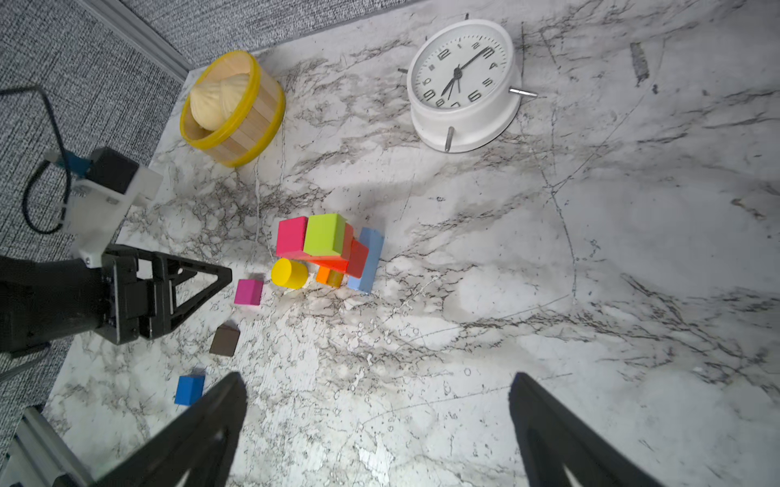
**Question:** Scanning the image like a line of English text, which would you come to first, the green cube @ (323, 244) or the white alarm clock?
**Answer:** the green cube

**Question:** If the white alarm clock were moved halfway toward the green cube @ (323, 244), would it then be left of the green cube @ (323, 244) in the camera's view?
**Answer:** no

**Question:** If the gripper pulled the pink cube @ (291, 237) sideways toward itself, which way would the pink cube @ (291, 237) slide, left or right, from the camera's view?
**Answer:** right

